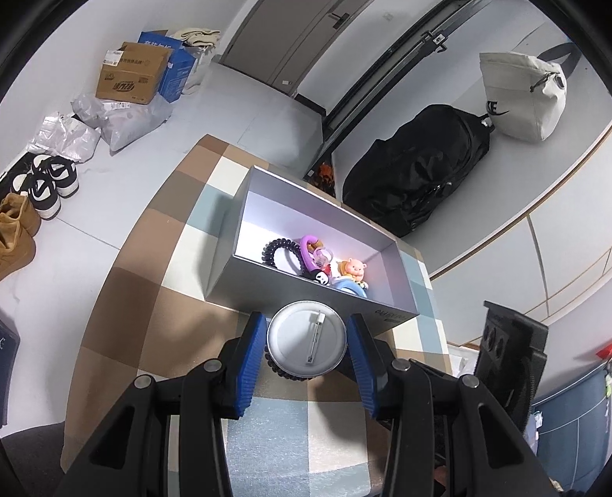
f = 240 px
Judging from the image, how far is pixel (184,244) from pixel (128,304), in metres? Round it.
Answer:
Approximately 0.07 m.
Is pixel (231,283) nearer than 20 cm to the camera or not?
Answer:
Yep.
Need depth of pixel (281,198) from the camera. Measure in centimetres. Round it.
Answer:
Approximately 21 cm.
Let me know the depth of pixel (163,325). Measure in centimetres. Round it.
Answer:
Approximately 13 cm.
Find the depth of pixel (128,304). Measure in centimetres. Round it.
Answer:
Approximately 12 cm.
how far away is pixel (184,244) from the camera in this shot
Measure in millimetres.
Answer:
Approximately 177 mm.
